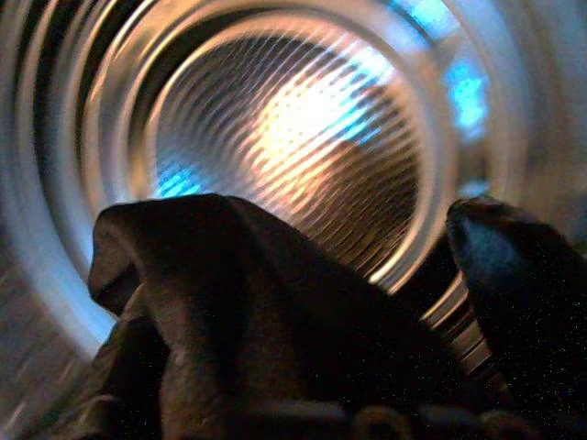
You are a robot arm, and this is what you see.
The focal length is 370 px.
> Taking depth into account, what's the distance between the washer drum @ (303, 137) and the spot at (368, 115)? Give it in inches. Format: JSON
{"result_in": 2.8}
> Depth estimate for the washer drum @ (303, 137), please. Give it in inches. Format: JSON
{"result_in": 15.5}
> is the spot at (421, 183) closer than 9 inches to the camera
Format: JSON
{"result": false}
> Depth check: is the spot at (414, 134) in front of the spot at (487, 297) from the camera's point of view? Format: JSON
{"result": false}
> Along the viewing direction, how far away is the spot at (368, 115)? Give it in inches. Format: JSON
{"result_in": 14.5}
> Any idea how far the spot at (188, 110) is from the spot at (414, 134)? Give it in inches. Format: JSON
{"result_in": 9.8}
